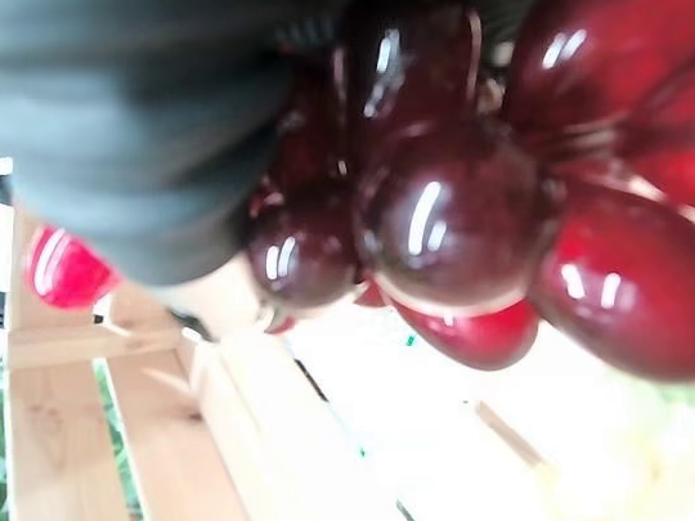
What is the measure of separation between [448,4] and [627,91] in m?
0.03

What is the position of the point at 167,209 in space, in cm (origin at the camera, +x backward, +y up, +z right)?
(-5.9, 0.8, -2.6)

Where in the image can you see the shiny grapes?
(460, 210)

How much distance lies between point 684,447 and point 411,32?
0.606 ft

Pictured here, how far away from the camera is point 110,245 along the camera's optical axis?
6.3 cm

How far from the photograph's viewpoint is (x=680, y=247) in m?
0.06

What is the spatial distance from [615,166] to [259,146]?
59 millimetres

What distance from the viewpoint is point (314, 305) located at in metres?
0.08

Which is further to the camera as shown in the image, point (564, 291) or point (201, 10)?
point (564, 291)

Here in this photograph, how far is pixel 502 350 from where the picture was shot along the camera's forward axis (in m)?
0.08

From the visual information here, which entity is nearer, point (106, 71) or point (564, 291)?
point (106, 71)

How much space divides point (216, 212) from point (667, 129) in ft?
0.22

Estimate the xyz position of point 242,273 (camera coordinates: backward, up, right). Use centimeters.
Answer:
(-7.8, -0.3, -2.0)

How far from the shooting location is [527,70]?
0.07 m

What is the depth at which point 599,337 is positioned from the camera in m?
0.06

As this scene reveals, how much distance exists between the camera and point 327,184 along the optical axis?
0.08 m

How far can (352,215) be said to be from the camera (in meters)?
0.07
